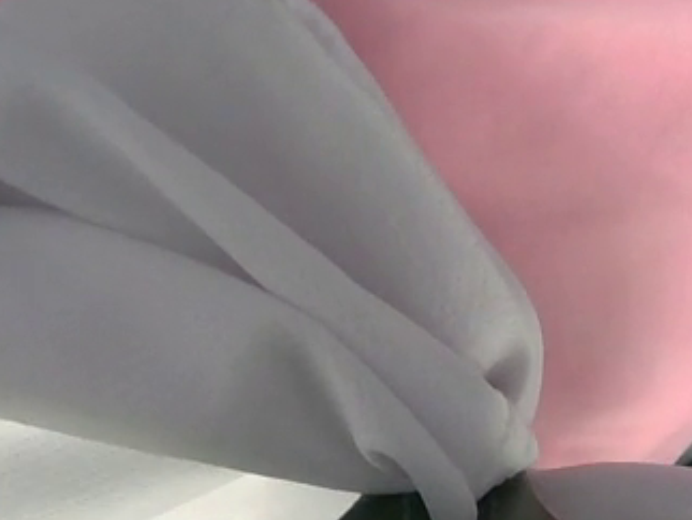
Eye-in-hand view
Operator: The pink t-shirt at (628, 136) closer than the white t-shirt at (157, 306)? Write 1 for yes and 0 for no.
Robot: 0
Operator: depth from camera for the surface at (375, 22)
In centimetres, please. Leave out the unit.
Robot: 15.3
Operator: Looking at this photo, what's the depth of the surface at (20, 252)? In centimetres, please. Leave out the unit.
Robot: 13.2
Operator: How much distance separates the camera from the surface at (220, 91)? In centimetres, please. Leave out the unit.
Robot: 13.6
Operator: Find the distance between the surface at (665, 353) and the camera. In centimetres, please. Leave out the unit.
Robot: 19.6
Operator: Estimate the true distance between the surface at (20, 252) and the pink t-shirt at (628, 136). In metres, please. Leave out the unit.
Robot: 0.110
